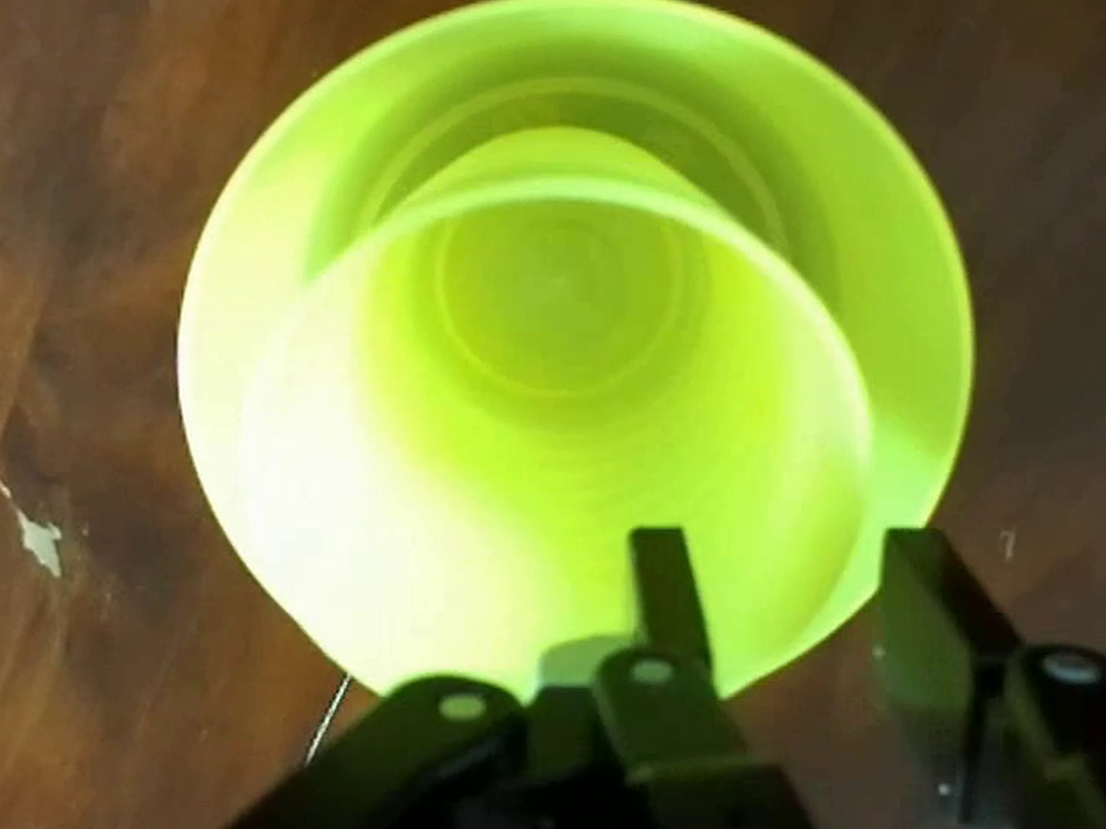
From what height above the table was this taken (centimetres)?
22.9
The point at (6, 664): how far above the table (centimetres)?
0.0
